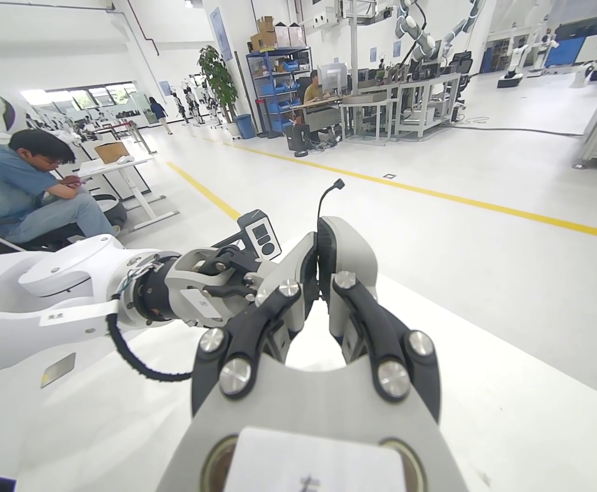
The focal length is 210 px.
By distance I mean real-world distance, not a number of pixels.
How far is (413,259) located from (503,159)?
2.083 meters

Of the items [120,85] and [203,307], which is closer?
[203,307]

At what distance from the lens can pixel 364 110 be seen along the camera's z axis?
3.913 meters

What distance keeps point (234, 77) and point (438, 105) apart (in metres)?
4.130

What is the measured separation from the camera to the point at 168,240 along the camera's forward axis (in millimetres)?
2022

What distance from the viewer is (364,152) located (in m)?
3.294

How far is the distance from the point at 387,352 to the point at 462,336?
1.295 ft

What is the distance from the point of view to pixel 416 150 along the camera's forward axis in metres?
3.043

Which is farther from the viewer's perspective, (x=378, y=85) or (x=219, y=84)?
(x=219, y=84)

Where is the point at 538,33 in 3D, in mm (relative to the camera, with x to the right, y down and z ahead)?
(4649, -4126, 4286)

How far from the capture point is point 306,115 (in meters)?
3.734

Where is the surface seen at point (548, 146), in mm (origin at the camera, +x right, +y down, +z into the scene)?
(2791, -1011, 2492)

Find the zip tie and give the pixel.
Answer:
(338, 185)

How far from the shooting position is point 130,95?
5.240 metres

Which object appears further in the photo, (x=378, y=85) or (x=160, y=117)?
(x=160, y=117)

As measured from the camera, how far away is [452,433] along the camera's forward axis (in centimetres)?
26.1

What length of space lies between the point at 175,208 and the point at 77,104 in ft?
16.249

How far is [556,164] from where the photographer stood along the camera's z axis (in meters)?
2.134
